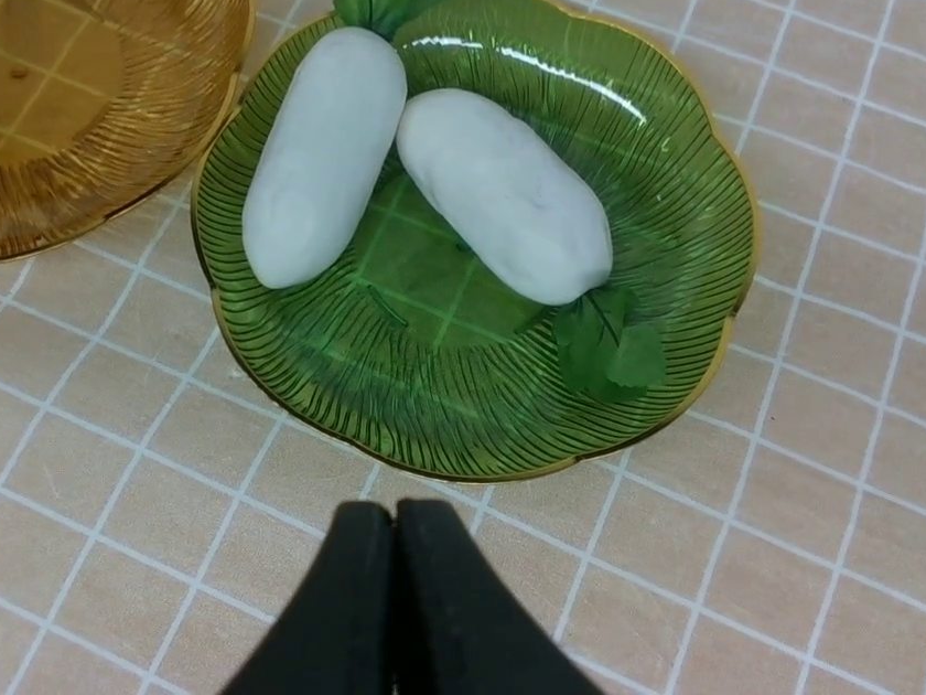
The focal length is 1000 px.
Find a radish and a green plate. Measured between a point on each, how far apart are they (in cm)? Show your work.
Radish: at (493, 178), depth ≈ 44.5 cm
Green plate: at (399, 351), depth ≈ 46.8 cm
Difference across the image ≈ 8.8 cm
Depth difference = 46.8 − 44.5 = 2.3 cm
Straight-line distance = √(difference across the image² + depth difference²) = √(8.8² + 2.3²) = 9.1 cm
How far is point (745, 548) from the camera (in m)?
0.433
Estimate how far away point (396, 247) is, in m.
0.491
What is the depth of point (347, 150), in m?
0.451
